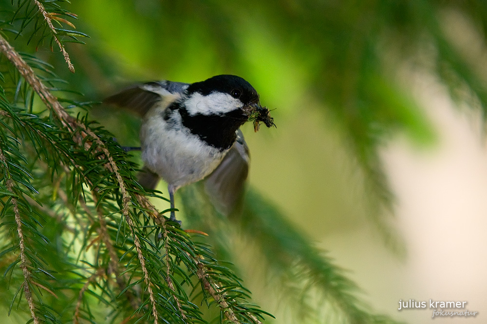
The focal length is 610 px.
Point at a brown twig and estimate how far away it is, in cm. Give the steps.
Pixel: (112, 253)
Edge pixels: (91, 191), (134, 309)
Span in the image = sqrt((134 - 91)^2 + (309 - 191)^2) = 126 px
Real span ≈ 4.1 cm
Distance = focal length * real span / span in the image = 610 * 4.1 / 126 = 19.8 cm
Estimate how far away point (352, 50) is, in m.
0.245
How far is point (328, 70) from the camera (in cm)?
26.9
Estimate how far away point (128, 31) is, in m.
0.290
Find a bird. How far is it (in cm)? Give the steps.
Pixel: (196, 134)
Edge pixels: (124, 89), (247, 168)
Span in the image = sqrt((247 - 124)^2 + (168 - 89)^2) = 146 px
Real span ≈ 5.9 cm
Distance = focal length * real span / span in the image = 610 * 5.9 / 146 = 24.7 cm
